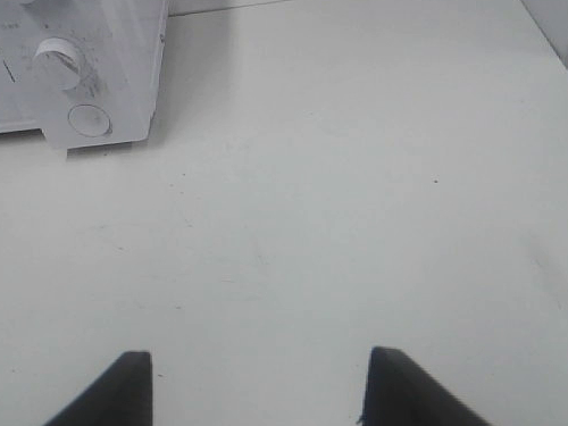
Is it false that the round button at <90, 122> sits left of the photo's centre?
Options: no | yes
no
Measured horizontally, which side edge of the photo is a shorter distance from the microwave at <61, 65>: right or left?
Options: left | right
left
